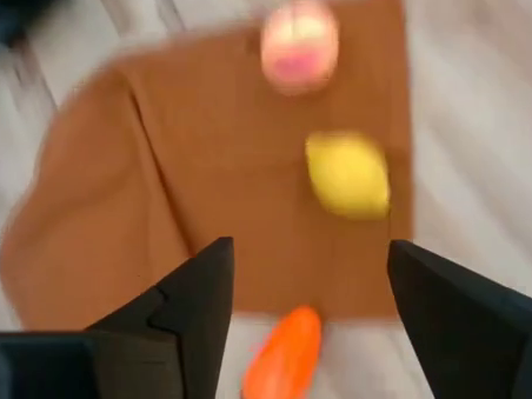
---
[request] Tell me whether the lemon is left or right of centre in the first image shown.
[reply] Right.
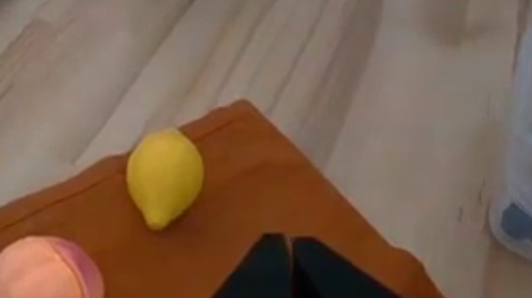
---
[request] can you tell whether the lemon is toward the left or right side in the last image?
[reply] Left.
